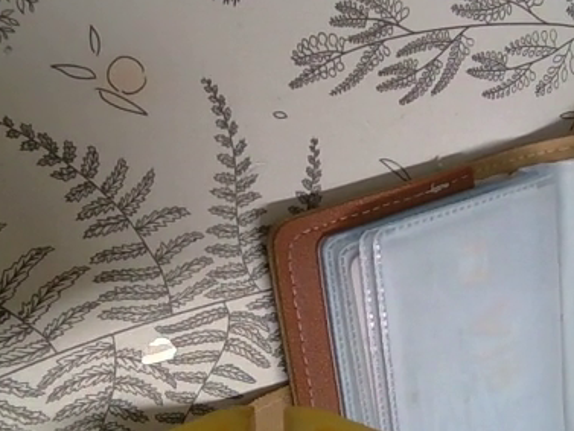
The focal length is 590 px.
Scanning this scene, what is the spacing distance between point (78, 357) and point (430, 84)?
0.332 ft

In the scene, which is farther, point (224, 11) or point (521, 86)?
point (521, 86)

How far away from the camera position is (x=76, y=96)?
0.109m

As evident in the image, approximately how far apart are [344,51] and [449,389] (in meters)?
0.088

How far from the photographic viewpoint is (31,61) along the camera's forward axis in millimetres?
104

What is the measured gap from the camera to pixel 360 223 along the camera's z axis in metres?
0.139

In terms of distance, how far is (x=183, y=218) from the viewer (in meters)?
0.124

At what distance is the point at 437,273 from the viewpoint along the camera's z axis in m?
0.144

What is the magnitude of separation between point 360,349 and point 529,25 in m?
0.093

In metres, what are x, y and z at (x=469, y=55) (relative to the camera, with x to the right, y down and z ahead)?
(0.045, -0.039, 0.148)

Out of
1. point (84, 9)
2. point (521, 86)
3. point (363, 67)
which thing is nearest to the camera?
point (84, 9)

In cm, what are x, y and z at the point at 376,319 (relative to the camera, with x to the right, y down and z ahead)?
(2.1, 2.4, 14.0)

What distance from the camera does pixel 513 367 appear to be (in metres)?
0.161

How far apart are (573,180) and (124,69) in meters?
0.119

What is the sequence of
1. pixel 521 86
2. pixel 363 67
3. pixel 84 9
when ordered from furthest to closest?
pixel 521 86
pixel 363 67
pixel 84 9

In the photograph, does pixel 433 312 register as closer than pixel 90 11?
No

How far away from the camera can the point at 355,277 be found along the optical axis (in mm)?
136

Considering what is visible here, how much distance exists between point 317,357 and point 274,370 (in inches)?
0.43

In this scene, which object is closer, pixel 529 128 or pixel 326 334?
pixel 326 334

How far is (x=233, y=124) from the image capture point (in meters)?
0.124

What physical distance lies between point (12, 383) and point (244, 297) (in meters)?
0.051

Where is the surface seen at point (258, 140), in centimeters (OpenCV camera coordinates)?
(-0.6, -1.6, 12.8)

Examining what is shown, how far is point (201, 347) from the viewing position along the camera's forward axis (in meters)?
0.132
